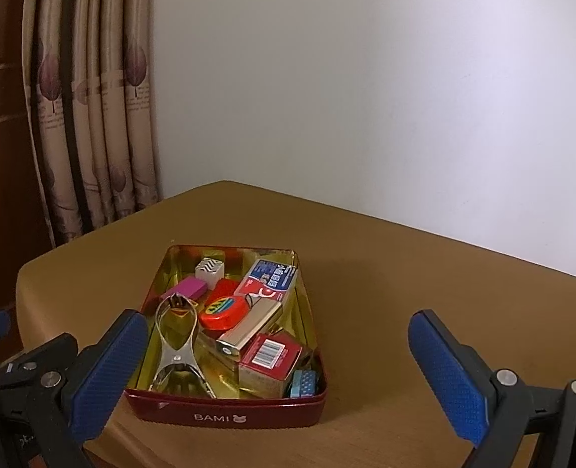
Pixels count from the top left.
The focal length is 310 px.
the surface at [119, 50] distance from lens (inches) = 27.7
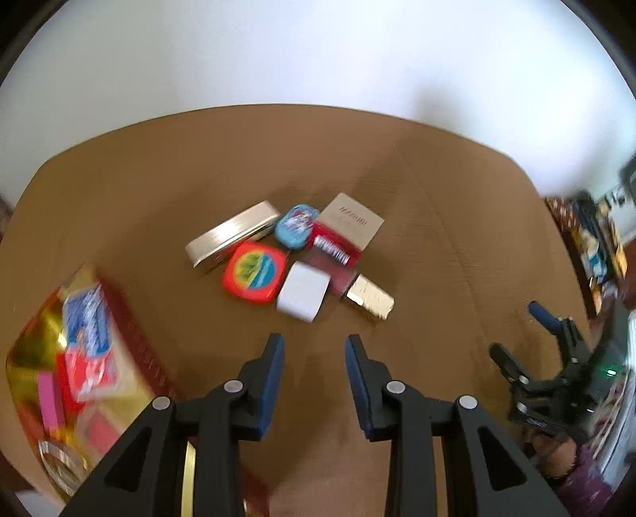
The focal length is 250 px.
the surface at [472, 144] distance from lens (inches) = 16.2
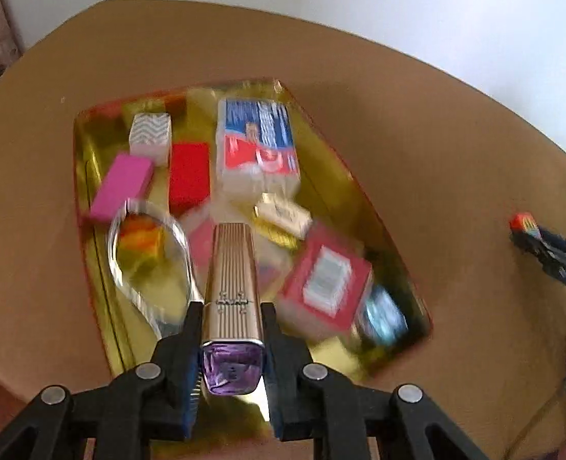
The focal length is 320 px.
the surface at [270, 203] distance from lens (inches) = 8.5
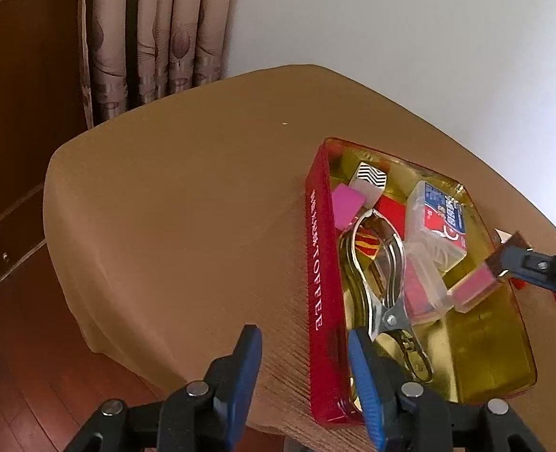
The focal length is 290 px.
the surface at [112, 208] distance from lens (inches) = 9.3
